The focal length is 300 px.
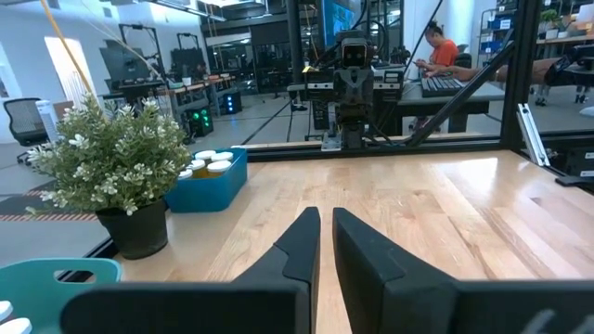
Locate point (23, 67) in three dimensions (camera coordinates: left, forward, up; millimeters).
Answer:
(3919, 4229, 1462)

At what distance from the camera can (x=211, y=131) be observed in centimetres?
463.4

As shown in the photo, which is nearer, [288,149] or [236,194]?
[236,194]

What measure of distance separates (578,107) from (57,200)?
5111mm

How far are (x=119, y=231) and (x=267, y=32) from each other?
4.420 meters

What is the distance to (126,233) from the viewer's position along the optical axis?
1.316 feet

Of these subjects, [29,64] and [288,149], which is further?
[29,64]

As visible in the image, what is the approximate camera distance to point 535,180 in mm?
533

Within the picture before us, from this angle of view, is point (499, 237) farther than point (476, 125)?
No

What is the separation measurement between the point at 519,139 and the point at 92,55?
515.9cm

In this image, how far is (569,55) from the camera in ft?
2.654

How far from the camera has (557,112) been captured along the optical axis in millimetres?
3526

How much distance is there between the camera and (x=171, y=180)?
0.385 meters

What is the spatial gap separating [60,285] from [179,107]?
4.567 metres

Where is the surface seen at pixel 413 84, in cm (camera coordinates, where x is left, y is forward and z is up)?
(-49.1, 129.1, 36.8)

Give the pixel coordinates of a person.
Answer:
[442, 57]

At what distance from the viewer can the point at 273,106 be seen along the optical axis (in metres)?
4.630

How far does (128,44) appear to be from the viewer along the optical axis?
13.452ft
